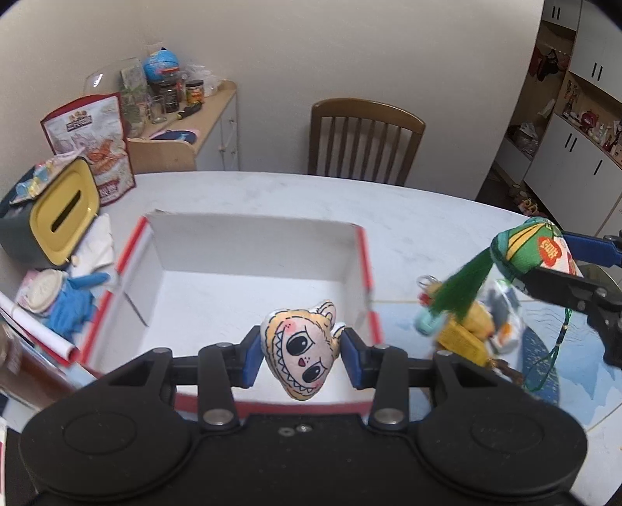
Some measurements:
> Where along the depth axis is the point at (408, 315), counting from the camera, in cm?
around 36.1 centimetres
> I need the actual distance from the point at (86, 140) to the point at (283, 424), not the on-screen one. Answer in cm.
around 54.5 centimetres
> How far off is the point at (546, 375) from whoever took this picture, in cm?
around 29.5 centimetres
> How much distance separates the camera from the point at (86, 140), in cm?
around 35.8 centimetres
